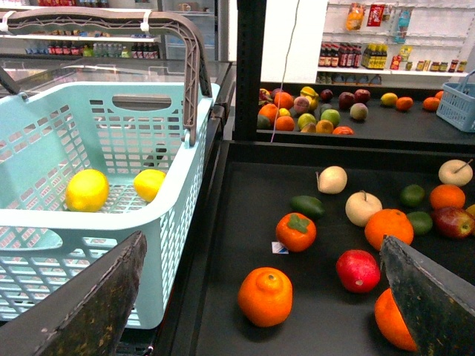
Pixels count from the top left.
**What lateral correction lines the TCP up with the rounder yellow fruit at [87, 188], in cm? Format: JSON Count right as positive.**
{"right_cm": -24.4}

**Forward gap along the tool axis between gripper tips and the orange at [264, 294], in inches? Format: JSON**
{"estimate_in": 9.1}

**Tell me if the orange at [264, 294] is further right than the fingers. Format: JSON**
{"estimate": true}

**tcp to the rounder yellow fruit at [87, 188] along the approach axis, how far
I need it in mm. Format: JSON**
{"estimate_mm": 320}

